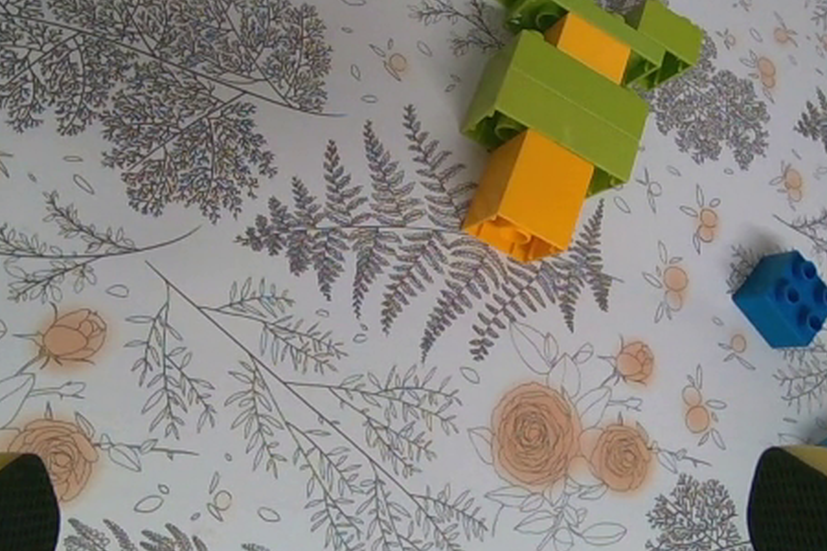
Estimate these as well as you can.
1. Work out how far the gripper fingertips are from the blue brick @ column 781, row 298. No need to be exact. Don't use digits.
Twenty-eight centimetres.
